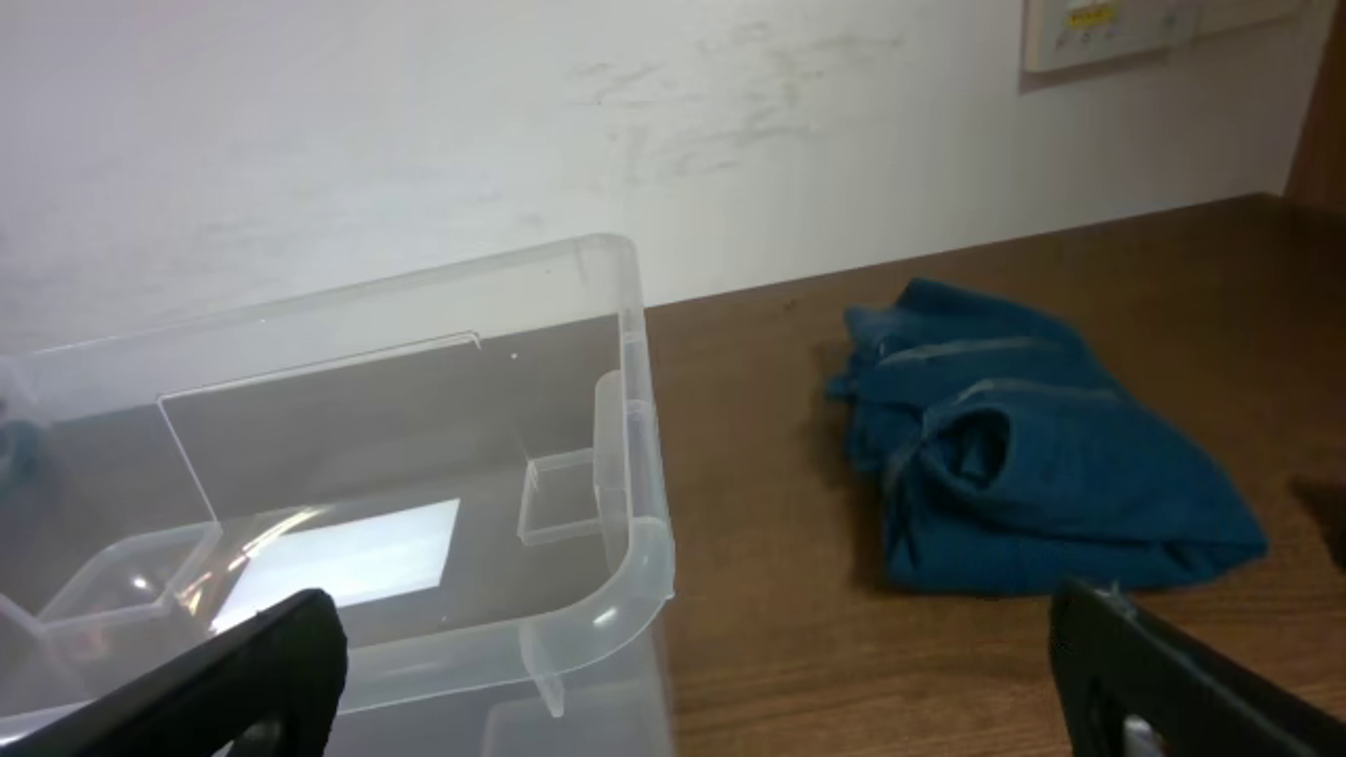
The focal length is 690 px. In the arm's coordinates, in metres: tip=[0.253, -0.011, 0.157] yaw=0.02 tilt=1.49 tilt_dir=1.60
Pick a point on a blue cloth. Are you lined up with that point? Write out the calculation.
Blue cloth: at (1044, 486)
Going straight down, the gripper lands: below the image
Error right in the image: about 0.127 m
Error up in the image: about 0.142 m
Image right, in the arm's axes = (cos(yaw), sin(yaw)) = (cos(0.02), sin(0.02)) = (1.000, 0.020)
Image up, in the arm's axes = (-sin(yaw), cos(yaw)) = (-0.020, 1.000)
Move = error right * image right + error up * image up = 0.127 * (1.000, 0.020) + 0.142 * (-0.020, 1.000) = (0.124, 0.145) m
New position = tip + move = (0.253, -0.011) + (0.124, 0.145) = (0.377, 0.134) m
Distance to move = sqrt(0.124^2 + 0.145^2) = 0.191 m
Lined up (within 0.02 m)? 0.191 >= 0.02, so no
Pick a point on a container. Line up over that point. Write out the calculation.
Container: at (375, 440)
Going straight down, the gripper lands: below the image
Error right in the image: about -0.208 m
Error up in the image: about 0.283 m
Image right, in the arm's axes = (cos(yaw), sin(yaw)) = (cos(0.02), sin(0.02)) = (1.000, 0.020)
Image up, in the arm's axes = (-sin(yaw), cos(yaw)) = (-0.020, 1.000)
Move = error right * image right + error up * image up = -0.208 * (1.000, 0.020) + 0.283 * (-0.020, 1.000) = (-0.214, 0.279) m
New position = tip + move = (0.253, -0.011) + (-0.214, 0.279) = (0.039, 0.268) m
Distance to move = sqrt((-0.214)^2 + 0.279^2) = 0.352 m
Lined up before the move (within 0.02 m)? 0.352 >= 0.02, so no
